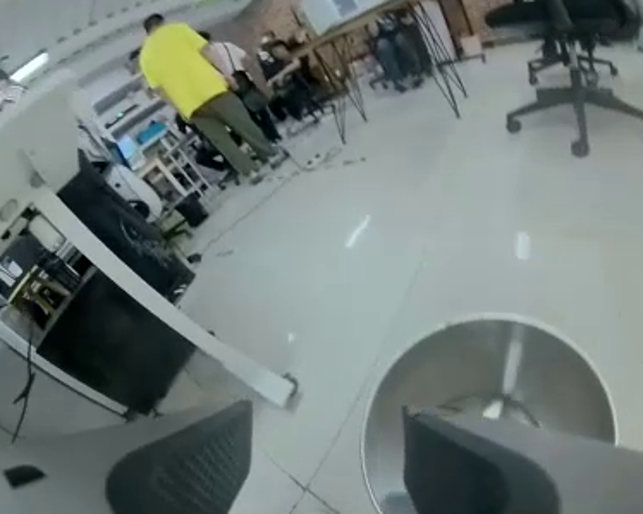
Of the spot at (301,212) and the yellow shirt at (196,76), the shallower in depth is the spot at (301,212).
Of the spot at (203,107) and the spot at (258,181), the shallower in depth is the spot at (203,107).
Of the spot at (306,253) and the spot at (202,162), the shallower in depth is the spot at (306,253).
